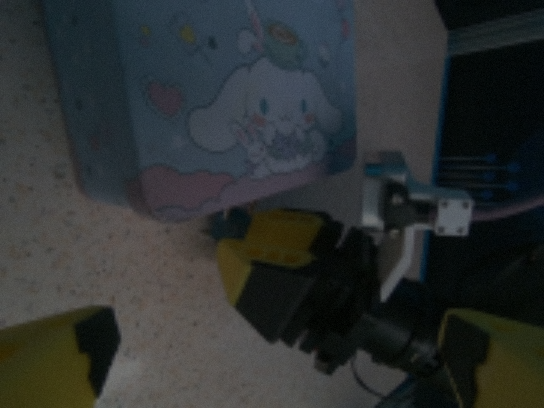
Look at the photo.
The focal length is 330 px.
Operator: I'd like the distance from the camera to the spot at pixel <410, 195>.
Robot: Close to 171 millimeters.
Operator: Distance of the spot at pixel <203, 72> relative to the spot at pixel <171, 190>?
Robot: Around 52 millimeters.
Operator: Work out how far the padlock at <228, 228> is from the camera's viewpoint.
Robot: That's 233 millimeters.
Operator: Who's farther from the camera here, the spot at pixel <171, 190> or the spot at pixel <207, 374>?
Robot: The spot at pixel <207, 374> is further away.
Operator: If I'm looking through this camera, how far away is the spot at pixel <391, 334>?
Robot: About 201 millimeters from the camera.
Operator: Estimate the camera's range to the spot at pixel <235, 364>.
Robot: Close to 275 millimeters.
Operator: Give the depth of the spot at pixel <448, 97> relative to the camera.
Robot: Around 732 millimeters.
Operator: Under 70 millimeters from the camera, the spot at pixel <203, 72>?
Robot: no
